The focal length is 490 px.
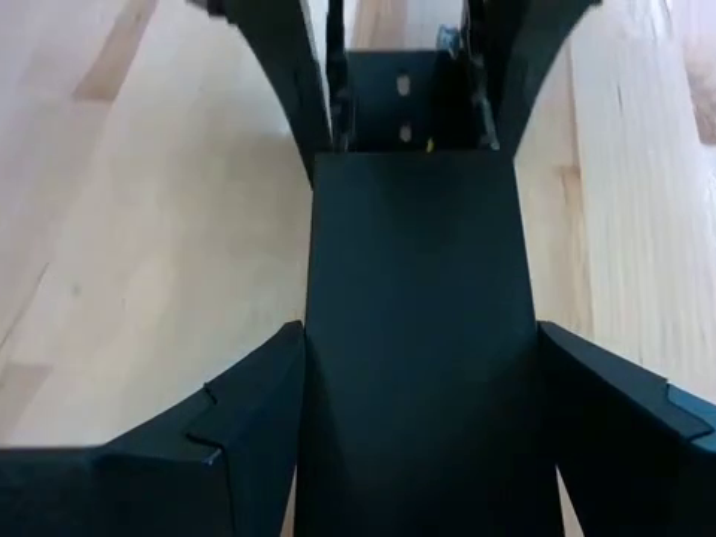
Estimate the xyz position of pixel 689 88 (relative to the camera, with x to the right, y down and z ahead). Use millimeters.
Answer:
(130, -71, 180)

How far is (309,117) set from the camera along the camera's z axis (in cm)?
13.6

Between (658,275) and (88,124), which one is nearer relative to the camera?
(658,275)

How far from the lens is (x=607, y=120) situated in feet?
0.58

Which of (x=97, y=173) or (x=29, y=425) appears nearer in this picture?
(x=29, y=425)

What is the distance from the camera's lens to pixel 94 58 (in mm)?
213

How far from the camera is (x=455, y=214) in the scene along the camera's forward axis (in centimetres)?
10.7

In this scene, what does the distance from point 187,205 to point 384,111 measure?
3.24 inches

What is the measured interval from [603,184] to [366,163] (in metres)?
0.10

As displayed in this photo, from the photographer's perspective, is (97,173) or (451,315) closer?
(451,315)

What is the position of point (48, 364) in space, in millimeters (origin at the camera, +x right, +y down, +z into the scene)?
(-98, 31, 160)

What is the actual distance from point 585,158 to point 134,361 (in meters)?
0.17

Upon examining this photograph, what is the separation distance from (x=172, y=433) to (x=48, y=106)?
19.6 centimetres

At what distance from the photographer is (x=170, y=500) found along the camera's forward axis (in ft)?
0.15

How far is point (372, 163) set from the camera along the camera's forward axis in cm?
11.4

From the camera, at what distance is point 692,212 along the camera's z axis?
160mm

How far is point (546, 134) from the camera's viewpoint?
178 millimetres

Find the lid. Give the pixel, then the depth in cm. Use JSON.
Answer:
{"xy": [415, 255], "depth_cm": 10.4}
